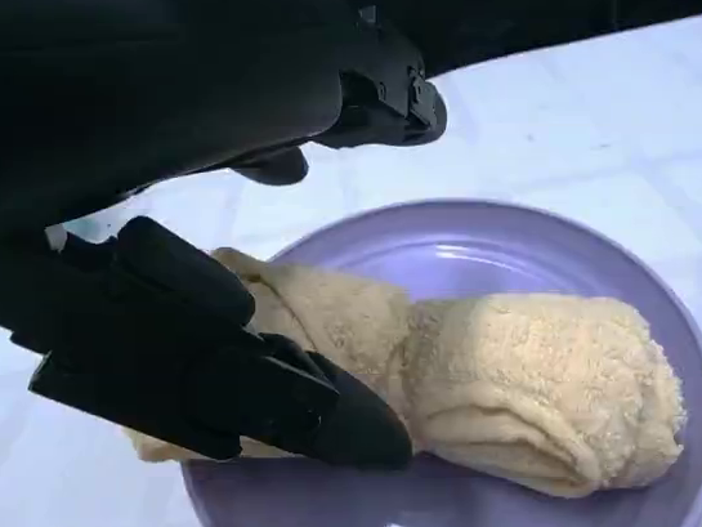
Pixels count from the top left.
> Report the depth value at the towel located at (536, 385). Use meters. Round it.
0.13 m.
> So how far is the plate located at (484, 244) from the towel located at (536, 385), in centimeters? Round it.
13 cm.
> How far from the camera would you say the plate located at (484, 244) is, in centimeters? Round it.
25 cm.
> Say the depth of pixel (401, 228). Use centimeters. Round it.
27 cm.
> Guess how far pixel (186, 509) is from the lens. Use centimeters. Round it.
20 cm.
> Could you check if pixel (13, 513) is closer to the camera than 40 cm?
Yes.
